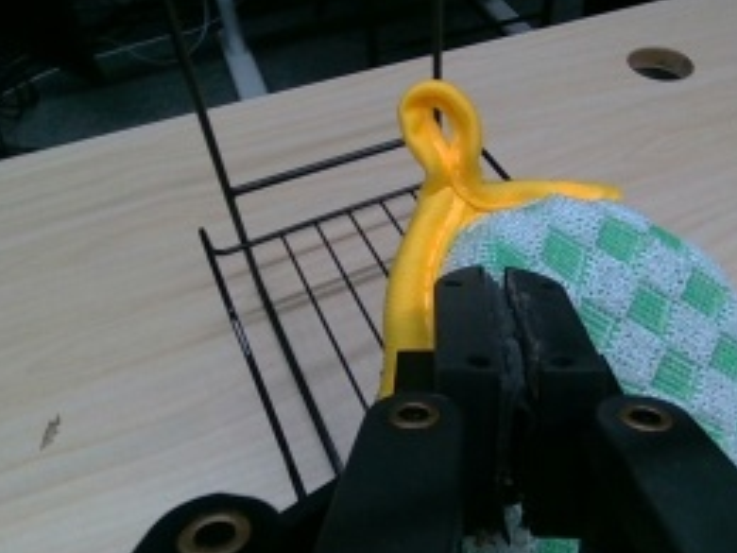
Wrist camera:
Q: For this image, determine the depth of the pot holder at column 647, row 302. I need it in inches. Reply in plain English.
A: I'd say 5.2 inches.
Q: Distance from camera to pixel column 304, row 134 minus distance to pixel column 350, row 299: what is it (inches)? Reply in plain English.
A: 3.8 inches behind.
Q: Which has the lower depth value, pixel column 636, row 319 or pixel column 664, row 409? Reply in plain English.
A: Pixel column 664, row 409 is the nearer one.
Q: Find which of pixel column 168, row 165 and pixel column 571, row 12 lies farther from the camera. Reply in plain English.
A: Looks like pixel column 571, row 12.
